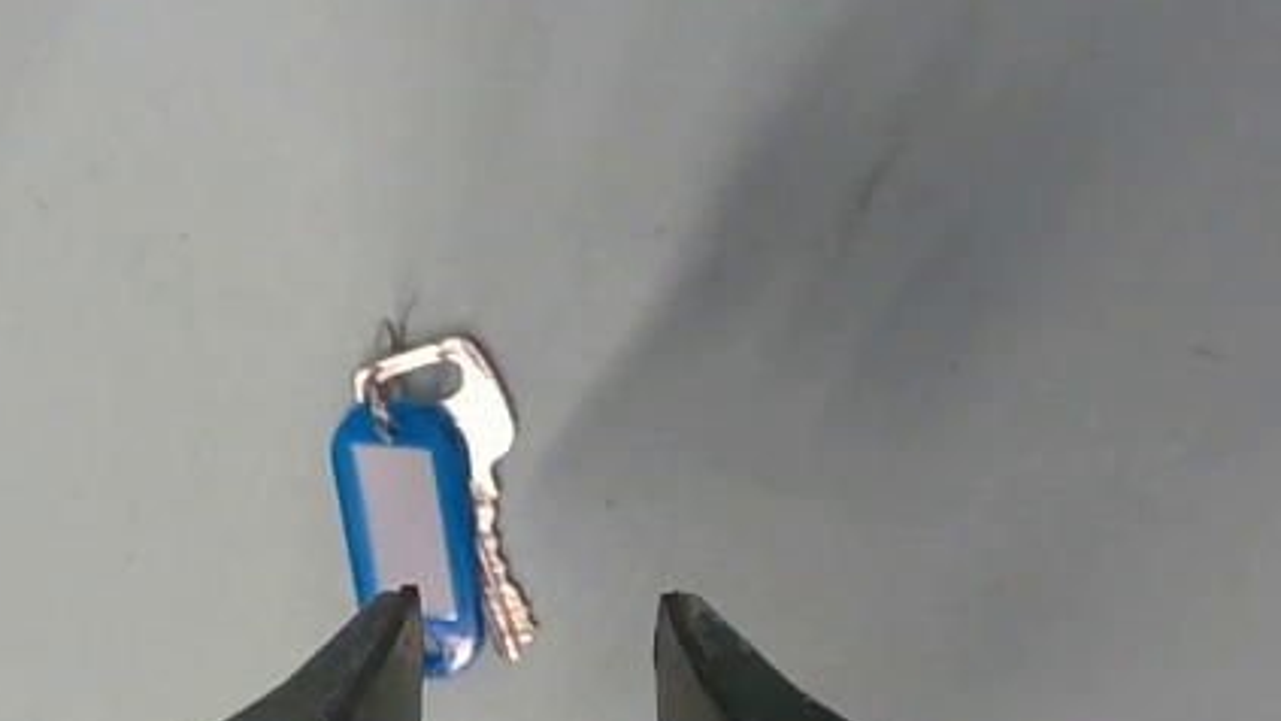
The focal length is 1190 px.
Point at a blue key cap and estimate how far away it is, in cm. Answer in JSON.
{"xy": [407, 483], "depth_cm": 18.7}
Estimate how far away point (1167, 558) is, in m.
0.16
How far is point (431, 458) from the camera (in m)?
0.18
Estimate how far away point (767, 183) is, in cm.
15.7
